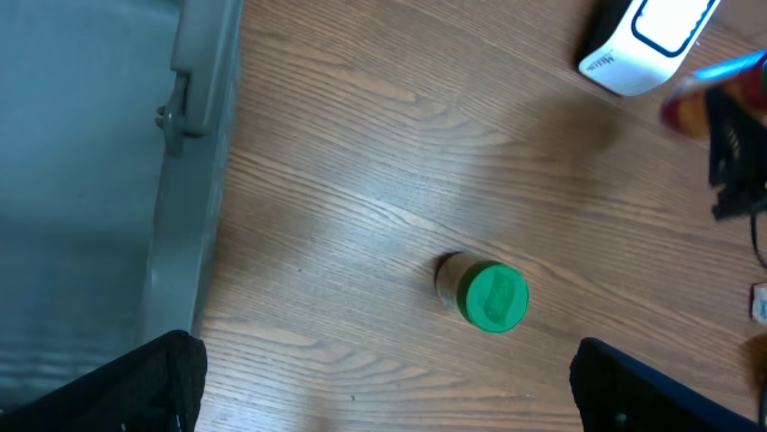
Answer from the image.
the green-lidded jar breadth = 0.059 m.
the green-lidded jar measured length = 0.099 m.
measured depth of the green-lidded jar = 0.360 m.
